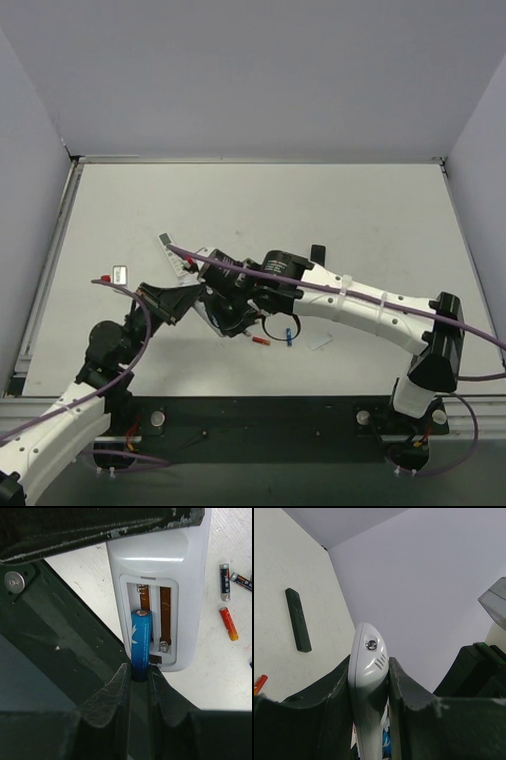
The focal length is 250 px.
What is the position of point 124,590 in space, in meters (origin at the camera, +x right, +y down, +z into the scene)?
(-0.001, -0.020, 0.116)

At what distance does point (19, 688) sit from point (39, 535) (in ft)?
1.251

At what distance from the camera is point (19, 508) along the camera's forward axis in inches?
3.48

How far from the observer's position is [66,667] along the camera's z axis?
383 millimetres

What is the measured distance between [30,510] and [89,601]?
0.247 m

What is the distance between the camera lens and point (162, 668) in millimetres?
148

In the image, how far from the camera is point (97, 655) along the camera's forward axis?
36.2 cm

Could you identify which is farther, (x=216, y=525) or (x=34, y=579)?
(x=34, y=579)

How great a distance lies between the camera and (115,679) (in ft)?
0.367

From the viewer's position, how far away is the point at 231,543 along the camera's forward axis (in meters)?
0.267

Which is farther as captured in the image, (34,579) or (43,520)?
(34,579)

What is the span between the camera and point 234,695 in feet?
1.090

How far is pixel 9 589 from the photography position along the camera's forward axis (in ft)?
1.155

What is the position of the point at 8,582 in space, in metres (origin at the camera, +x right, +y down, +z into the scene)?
(-0.160, -0.071, 0.347)

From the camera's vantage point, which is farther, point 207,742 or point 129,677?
point 129,677

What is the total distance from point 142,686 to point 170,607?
0.863 feet

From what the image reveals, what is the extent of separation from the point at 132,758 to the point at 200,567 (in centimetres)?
40.5

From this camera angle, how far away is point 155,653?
143 millimetres

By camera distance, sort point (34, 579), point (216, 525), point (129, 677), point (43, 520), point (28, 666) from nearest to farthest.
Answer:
1. point (43, 520)
2. point (129, 677)
3. point (216, 525)
4. point (34, 579)
5. point (28, 666)

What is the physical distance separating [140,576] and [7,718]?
8.5 cm

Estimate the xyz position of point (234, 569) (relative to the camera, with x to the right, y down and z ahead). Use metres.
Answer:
(0.126, -0.074, 0.275)

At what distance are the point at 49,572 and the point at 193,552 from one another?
27.5 cm

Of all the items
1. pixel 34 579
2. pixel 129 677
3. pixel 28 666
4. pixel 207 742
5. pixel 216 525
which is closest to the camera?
pixel 207 742
